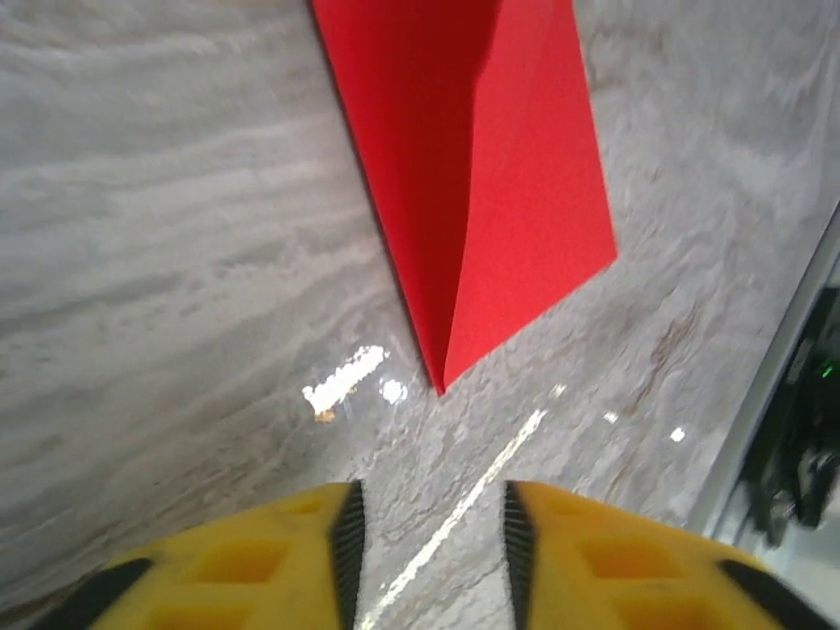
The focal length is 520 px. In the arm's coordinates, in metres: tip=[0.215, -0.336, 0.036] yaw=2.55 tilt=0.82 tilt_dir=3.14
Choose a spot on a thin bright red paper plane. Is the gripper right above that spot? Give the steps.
Thin bright red paper plane: pixel (465, 95)
Spot straight below the gripper: (356, 474)
Error right in the image ~ 0.029 m
Error up in the image ~ 0.087 m
Image right, in the arm's axes = (cos(yaw), sin(yaw)) = (cos(2.55), sin(2.55)) = (-0.830, 0.558)
Image up, in the arm's axes = (-sin(yaw), cos(yaw)) = (-0.558, -0.830)
Move = error right * image right + error up * image up = 0.029 * (-0.830, 0.558) + 0.087 * (-0.558, -0.830) = (-0.073, -0.056) m
New position = tip + move = (0.215, -0.336) + (-0.073, -0.056) = (0.142, -0.392) m
Length of the move = sqrt((-0.073)**2 + (-0.056)**2) = 0.092 m
Lined up (within 0.02 m)? 0.092 >= 0.02, so no
